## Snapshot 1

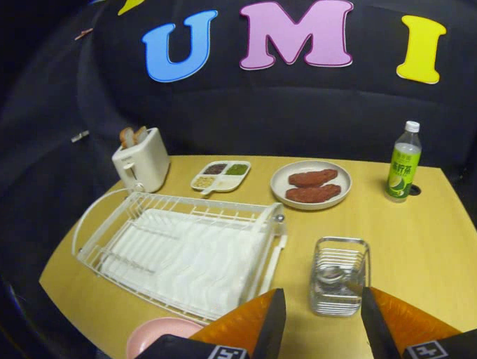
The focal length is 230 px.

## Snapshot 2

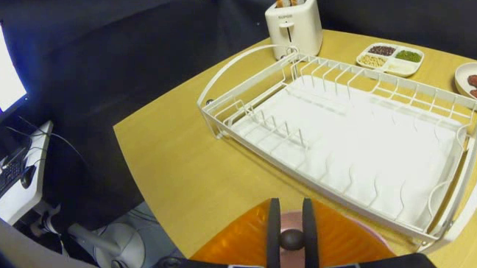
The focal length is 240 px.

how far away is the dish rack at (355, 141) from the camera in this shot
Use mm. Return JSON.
{"answer_mm": 333}

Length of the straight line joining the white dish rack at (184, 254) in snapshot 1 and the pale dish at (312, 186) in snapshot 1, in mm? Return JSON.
{"answer_mm": 348}

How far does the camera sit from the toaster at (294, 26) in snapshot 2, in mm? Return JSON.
{"answer_mm": 515}

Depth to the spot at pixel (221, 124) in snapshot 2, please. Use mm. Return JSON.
{"answer_mm": 395}

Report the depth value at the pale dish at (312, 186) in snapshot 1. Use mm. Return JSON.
{"answer_mm": 543}

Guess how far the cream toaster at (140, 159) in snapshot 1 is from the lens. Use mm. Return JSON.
{"answer_mm": 629}

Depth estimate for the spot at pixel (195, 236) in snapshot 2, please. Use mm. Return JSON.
{"answer_mm": 305}

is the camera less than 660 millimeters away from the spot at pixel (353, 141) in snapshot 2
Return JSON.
{"answer": true}

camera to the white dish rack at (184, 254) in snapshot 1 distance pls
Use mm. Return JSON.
{"answer_mm": 428}

